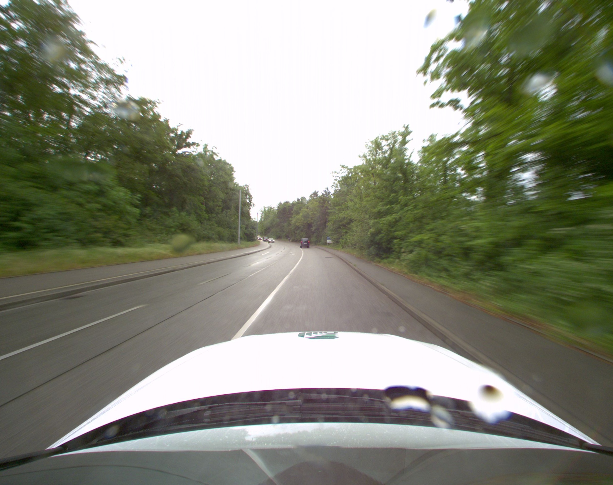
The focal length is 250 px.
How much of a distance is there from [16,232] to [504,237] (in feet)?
56.9

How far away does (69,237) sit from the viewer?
12621mm

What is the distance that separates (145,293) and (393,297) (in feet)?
22.9

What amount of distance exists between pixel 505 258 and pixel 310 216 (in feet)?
191

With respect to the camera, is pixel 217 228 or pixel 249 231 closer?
pixel 217 228

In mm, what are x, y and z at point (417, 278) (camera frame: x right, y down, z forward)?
(3798, 1197, 8240)

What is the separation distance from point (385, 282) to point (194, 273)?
8528 millimetres

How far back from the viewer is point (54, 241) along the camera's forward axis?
11729 millimetres

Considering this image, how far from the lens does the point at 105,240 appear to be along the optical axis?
14.0 meters

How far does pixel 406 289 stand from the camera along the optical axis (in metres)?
6.69

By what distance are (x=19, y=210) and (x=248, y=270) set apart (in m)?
9.51

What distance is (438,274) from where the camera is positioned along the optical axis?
7889 mm

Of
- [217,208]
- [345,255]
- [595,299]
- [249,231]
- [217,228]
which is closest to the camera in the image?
[595,299]

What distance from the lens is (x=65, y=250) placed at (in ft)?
37.0

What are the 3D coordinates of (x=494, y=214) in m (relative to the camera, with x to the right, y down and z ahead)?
(5.07, -0.74, 6.43)

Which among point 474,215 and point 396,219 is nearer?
point 474,215

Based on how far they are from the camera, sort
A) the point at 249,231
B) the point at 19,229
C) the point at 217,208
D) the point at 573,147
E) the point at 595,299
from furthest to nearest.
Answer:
the point at 249,231 > the point at 217,208 > the point at 19,229 > the point at 573,147 > the point at 595,299

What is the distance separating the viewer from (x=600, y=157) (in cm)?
506

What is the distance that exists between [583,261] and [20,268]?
50.5 feet

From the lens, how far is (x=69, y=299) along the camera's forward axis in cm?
680

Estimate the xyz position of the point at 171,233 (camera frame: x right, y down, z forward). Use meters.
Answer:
(-12.44, -0.82, 23.13)

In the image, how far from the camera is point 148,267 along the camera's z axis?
12363 mm

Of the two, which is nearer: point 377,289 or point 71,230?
point 377,289
